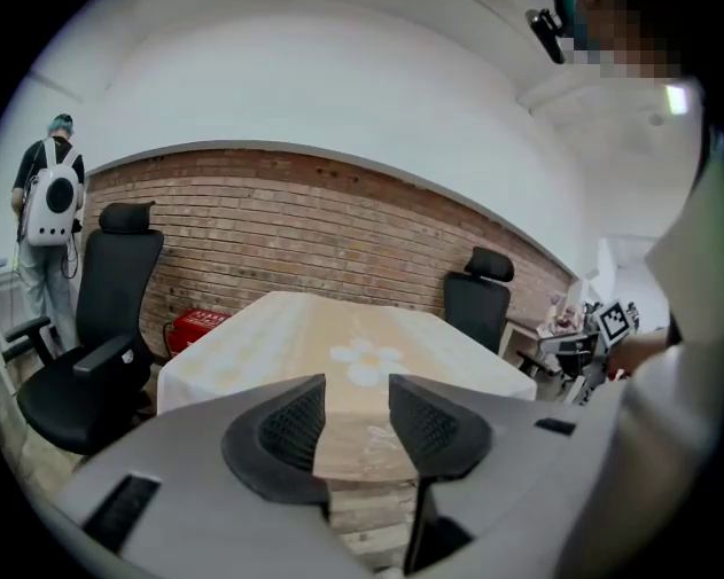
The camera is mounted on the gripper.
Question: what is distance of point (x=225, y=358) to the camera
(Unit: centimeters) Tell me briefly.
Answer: It's roughly 25.4 cm from the lens.

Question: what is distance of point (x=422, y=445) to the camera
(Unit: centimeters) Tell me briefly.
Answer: It's roughly 6.6 cm from the lens.

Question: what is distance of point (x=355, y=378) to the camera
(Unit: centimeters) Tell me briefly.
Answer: It's roughly 29.4 cm from the lens.

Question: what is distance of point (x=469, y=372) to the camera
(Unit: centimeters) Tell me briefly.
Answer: It's roughly 36.7 cm from the lens.

